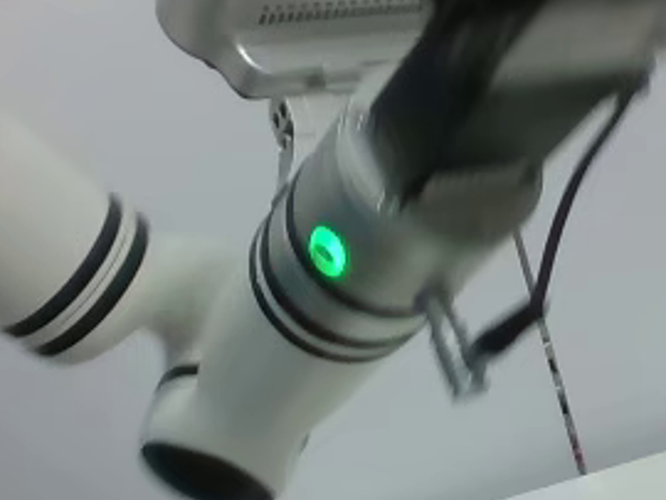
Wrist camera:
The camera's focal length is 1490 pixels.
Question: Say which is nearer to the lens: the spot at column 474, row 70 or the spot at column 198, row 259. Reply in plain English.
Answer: Pretty sure it's the spot at column 474, row 70.

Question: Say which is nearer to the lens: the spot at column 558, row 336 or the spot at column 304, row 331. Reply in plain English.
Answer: Pretty sure it's the spot at column 304, row 331.

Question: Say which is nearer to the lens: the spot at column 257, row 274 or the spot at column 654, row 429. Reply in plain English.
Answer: Pretty sure it's the spot at column 257, row 274.

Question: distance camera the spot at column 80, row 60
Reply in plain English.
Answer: It's about 82.3 cm away.

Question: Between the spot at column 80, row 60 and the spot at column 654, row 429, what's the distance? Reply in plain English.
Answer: Close to 37.7 cm.

